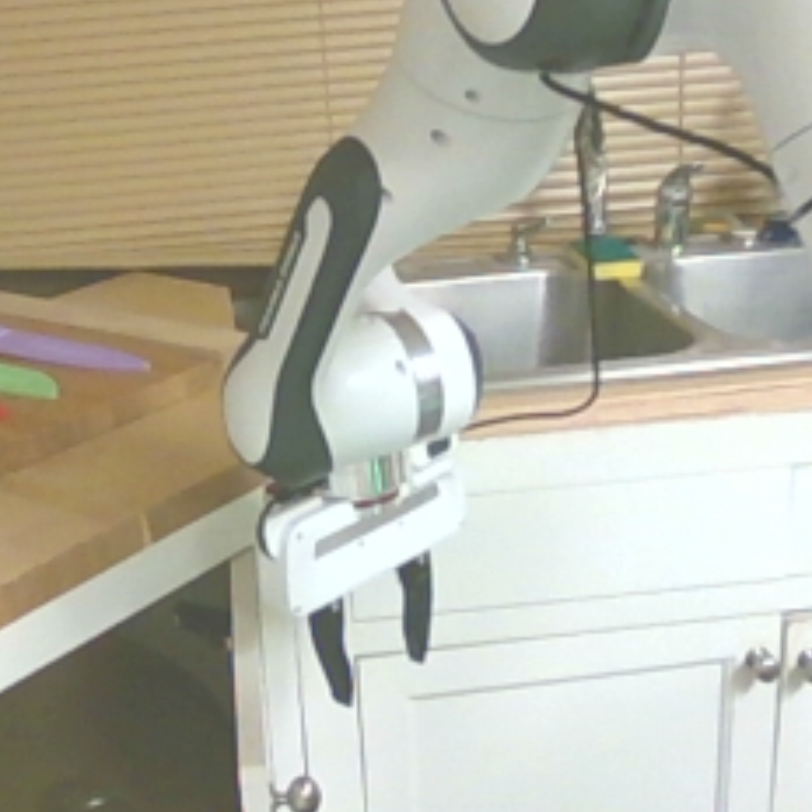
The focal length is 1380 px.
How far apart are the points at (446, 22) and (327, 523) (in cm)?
42.5
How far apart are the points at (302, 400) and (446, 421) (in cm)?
12.0
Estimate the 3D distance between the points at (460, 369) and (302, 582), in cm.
21.0
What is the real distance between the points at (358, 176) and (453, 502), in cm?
41.3
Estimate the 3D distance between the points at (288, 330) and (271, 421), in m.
0.07
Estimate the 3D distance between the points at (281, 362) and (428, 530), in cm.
29.7
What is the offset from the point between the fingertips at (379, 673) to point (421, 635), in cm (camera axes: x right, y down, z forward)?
3.5, -3.0, 1.0
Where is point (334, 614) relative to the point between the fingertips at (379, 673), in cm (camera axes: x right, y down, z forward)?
-3.9, -5.6, -6.5
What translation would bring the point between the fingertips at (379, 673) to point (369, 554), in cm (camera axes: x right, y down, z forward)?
-1.2, -10.2, -6.0
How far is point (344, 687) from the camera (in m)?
1.10
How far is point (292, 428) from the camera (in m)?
0.88
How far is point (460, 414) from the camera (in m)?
0.94
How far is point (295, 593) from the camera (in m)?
1.02
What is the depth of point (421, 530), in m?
1.11
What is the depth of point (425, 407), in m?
0.92
